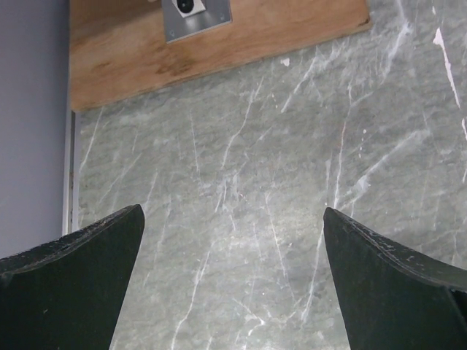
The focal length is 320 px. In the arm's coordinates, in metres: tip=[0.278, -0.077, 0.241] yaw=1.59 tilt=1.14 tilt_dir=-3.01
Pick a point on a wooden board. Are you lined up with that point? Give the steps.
Wooden board: pixel (126, 63)
Spot straight below the gripper: (287, 237)
Error right in the image ≈ -0.231 m
Error up in the image ≈ 0.253 m
Image right, in the arm's axes = (cos(yaw), sin(yaw)) = (cos(1.59), sin(1.59)) = (-0.019, 1.000)
Image up, in the arm's axes = (-sin(yaw), cos(yaw)) = (-1.000, -0.019)
Move = error right × image right + error up × image up = -0.231 × (-0.019, 1.000) + 0.253 × (-1.000, -0.019) = (-0.249, -0.236) m
New position = tip + move = (0.278, -0.077) + (-0.249, -0.236) = (0.029, -0.313) m
Length of the move = √((-0.249)² + (-0.236)²) = 0.343 m
Lined up (within 0.02 m)? 0.343 ≥ 0.02, so no
